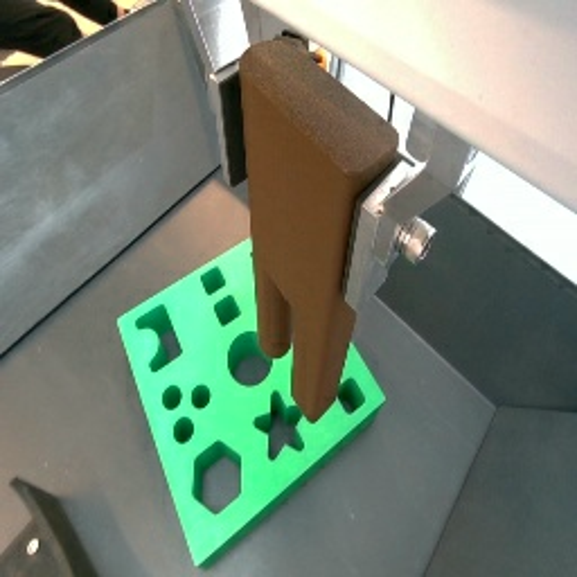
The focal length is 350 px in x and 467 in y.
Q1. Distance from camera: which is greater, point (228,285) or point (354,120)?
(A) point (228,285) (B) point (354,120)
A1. (A)

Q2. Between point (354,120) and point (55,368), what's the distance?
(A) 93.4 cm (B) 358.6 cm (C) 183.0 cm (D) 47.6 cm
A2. (D)

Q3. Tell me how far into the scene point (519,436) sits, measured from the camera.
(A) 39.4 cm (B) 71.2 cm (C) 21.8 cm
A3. (A)

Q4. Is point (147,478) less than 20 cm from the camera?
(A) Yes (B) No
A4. (B)

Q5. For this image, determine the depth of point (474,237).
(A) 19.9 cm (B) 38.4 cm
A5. (B)

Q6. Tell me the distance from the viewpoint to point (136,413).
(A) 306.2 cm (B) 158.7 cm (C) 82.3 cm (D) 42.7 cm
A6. (D)

